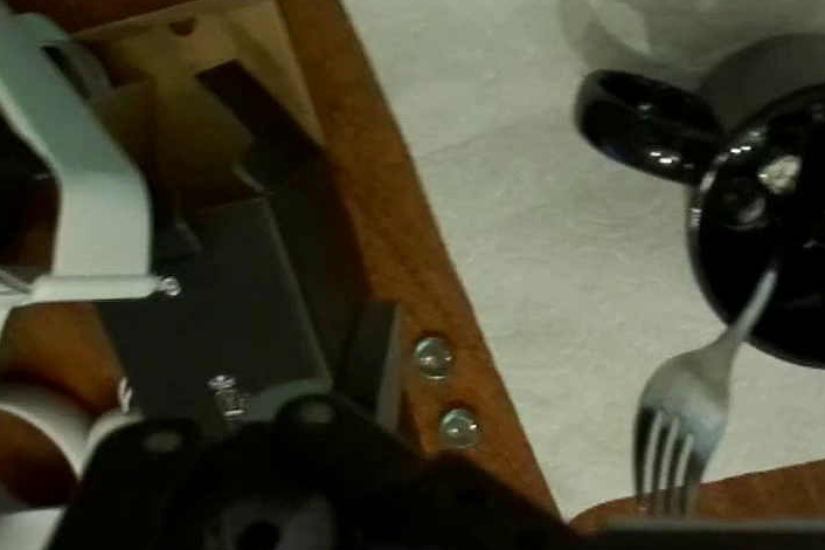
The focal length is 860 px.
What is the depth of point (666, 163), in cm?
24.7
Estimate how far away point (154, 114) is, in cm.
35.4
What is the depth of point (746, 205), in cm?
25.6
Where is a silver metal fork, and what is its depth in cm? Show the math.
Position in the image: (692, 394)
Edges: (655, 370), (731, 397)
Span in pixels = sqrt((731 - 655)^2 + (397 - 370)^2) = 81 px
Actual span ≈ 2.1 cm
Depth = focal length * actual span / span in pixels = 860 * 2.1 / 81 = 22.3 cm
